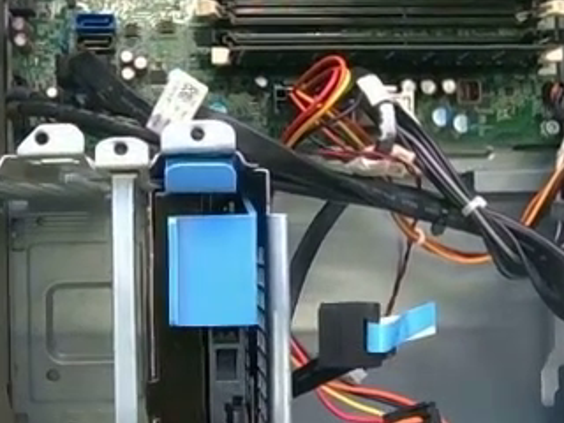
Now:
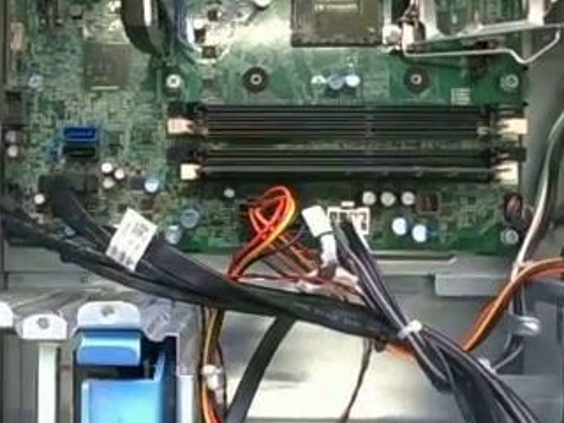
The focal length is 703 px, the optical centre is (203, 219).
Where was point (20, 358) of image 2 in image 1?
[28, 276]
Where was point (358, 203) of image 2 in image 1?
[400, 89]
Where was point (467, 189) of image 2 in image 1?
[505, 79]
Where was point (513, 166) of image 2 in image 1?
[558, 48]
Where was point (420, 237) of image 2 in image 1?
[461, 128]
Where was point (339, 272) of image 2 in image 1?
[395, 148]
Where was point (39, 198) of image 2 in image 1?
[52, 91]
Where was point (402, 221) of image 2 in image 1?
[443, 111]
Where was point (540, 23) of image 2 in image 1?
out of view
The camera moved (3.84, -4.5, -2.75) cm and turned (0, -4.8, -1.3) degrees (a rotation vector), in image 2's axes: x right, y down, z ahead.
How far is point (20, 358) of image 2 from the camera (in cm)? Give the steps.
In image 1: (28, 276)
Lens distortion: small
Corrected for the turn = (28, 276) rotated by (0, 4.8, 1.3) degrees = (88, 272)
Parallax in y = 272 − 358 = -86 px
Pixels from centre = 272 − 219 = 53 px
Depth = (focal length × move down − pixels from centre × move ahead) ÷ parallax = (703 × (-4.5) − 53 × (-2.75)) ÷ (-86) = (-3163.5 − (-145.75)) ÷ (-86) = -3017.75 ÷ (-86) = 35.1 cm
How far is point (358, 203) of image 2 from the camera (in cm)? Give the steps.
In image 1: (400, 89)
Lens distortion: small
Corrected for the turn = (400, 89) rotated by (0, 4.8, 1.3) degrees = (468, 91)
Parallax in y = 91 − 203 = -112 px
Pixels from centre = 91 − 219 = -128 px
Depth = (focal length × move down − pixels from centre × move ahead) ÷ parallax = (703 × (-4.5) − (-128) × (-2.75)) ÷ (-112) = (-3163.5 − 352) ÷ (-112) = -3515.5 ÷ (-112) = 31.4 cm
